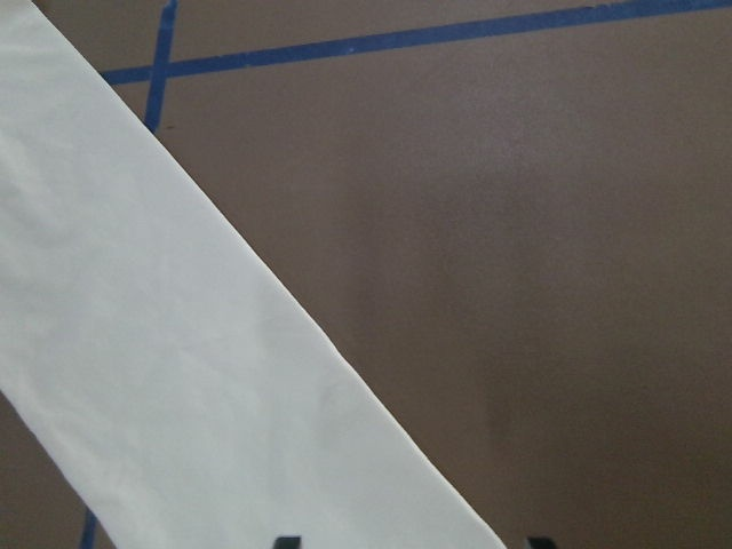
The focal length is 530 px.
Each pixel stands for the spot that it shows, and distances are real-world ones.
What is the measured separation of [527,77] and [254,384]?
0.633ft

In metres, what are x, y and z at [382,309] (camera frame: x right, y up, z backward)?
(0.007, -0.016, -0.236)

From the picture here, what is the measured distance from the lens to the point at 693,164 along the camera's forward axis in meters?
0.226

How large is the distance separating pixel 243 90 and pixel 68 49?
4.95 inches

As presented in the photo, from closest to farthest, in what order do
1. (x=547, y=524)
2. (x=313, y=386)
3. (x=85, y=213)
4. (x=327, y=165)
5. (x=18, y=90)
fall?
1. (x=547, y=524)
2. (x=313, y=386)
3. (x=327, y=165)
4. (x=85, y=213)
5. (x=18, y=90)

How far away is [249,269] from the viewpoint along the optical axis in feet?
0.833

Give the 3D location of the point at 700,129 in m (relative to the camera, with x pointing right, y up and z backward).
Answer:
(0.145, 0.062, -0.230)

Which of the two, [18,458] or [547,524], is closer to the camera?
[547,524]

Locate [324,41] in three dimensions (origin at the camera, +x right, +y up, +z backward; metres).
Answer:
(-0.023, 0.124, -0.283)

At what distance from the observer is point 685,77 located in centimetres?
23.8

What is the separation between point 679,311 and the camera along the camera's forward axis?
212mm

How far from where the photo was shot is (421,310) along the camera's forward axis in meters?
0.233

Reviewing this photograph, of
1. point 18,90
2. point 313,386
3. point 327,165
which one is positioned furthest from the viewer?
point 18,90

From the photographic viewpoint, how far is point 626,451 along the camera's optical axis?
20.2 cm

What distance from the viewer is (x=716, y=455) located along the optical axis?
196 mm

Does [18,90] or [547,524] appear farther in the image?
[18,90]

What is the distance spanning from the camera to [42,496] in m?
0.243

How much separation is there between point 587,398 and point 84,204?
26.6cm

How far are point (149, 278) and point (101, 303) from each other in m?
0.028

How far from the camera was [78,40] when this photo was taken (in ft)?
1.053

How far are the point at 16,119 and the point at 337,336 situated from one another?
0.789 ft

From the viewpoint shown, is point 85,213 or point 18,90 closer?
point 85,213

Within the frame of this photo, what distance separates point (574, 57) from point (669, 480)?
0.619ft
